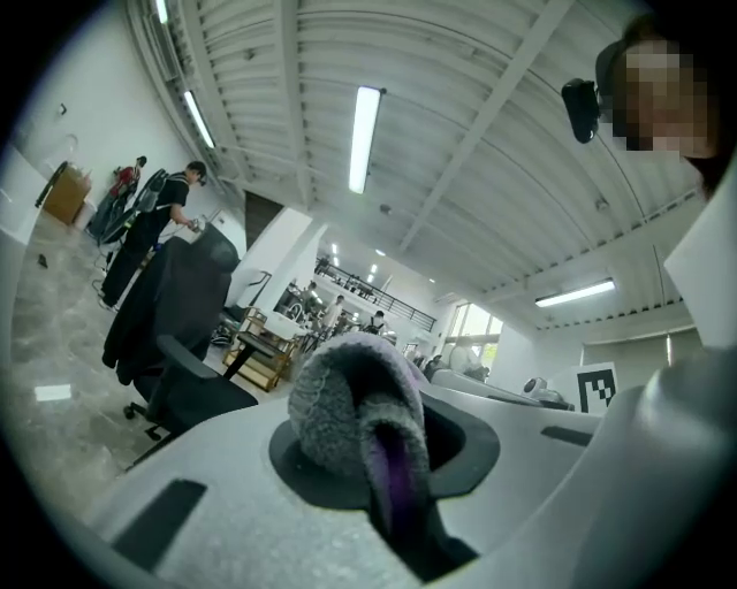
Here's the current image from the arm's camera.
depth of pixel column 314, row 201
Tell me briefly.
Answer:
From the viewpoint of this photo, pixel column 314, row 201 is 3062 mm away.
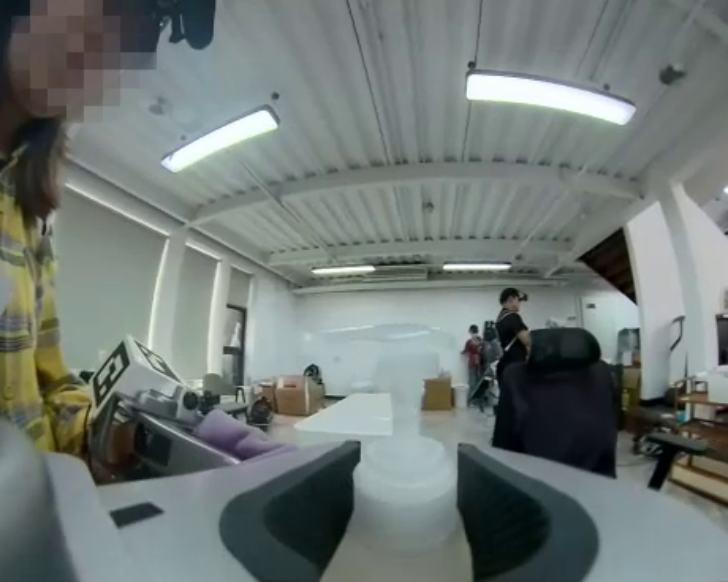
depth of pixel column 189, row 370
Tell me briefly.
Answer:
From the viewpoint of this photo, pixel column 189, row 370 is 3633 mm away.
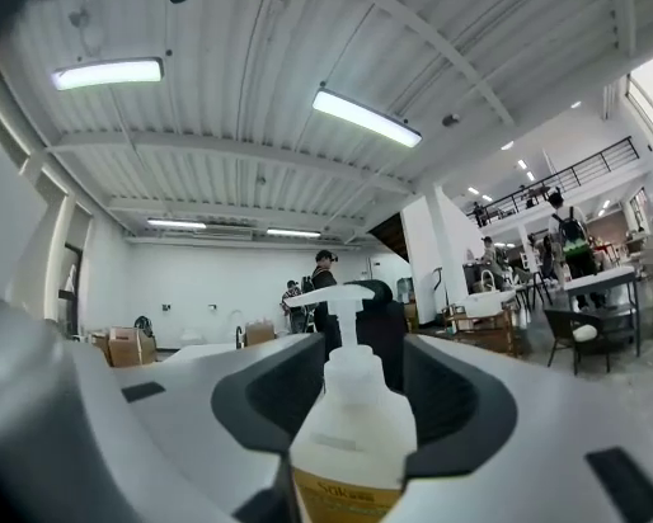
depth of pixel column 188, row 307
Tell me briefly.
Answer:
From the viewpoint of this photo, pixel column 188, row 307 is 4108 mm away.
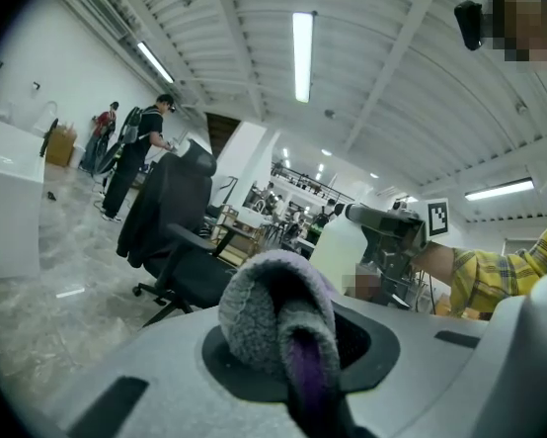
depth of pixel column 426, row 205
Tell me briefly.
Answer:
From the viewpoint of this photo, pixel column 426, row 205 is 159 mm away.
